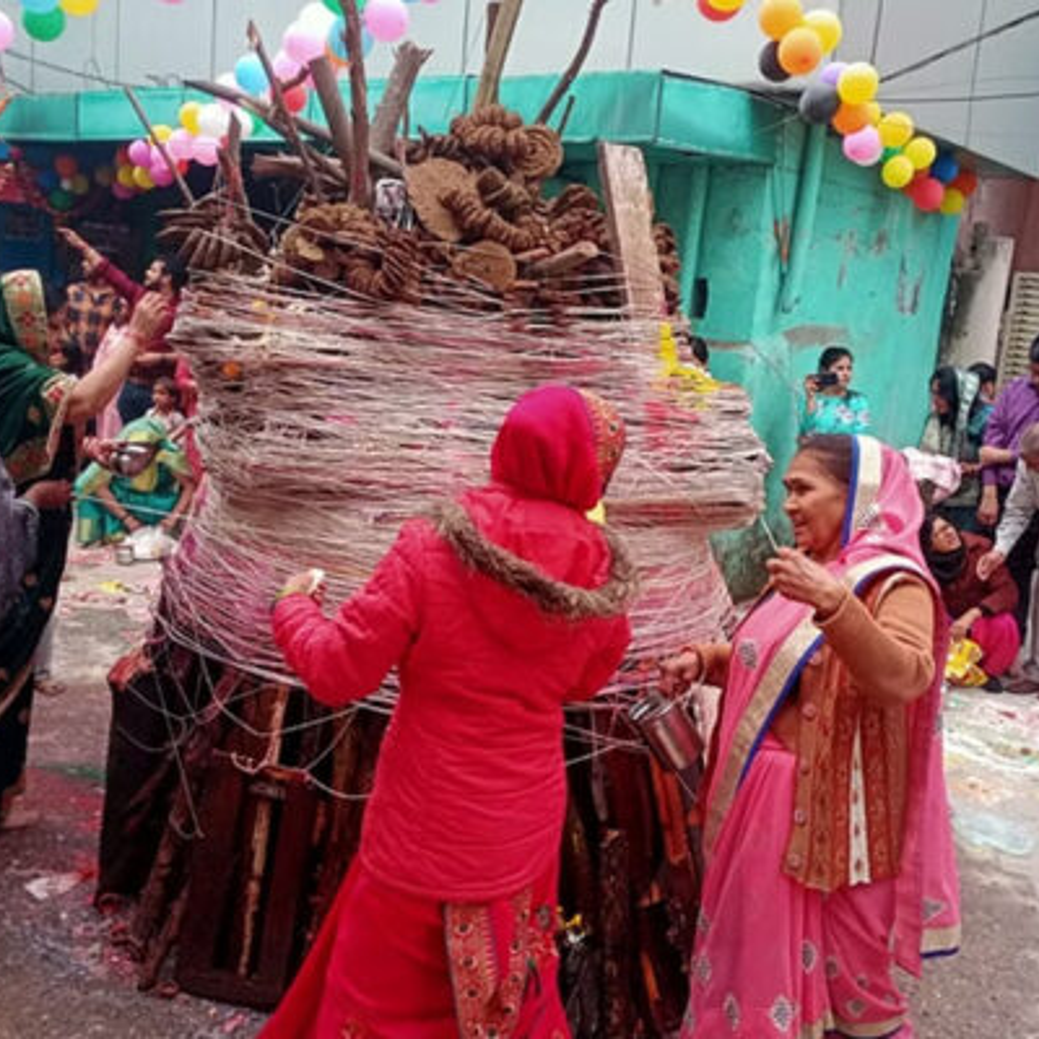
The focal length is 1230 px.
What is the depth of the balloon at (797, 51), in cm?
706.2
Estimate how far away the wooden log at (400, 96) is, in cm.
392.0
